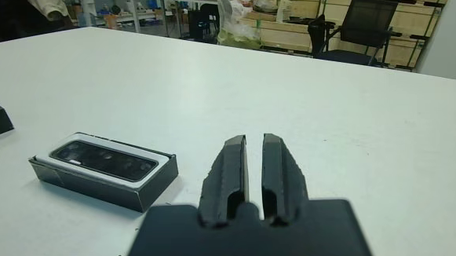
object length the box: 4.2 inches
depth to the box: 6.7 inches
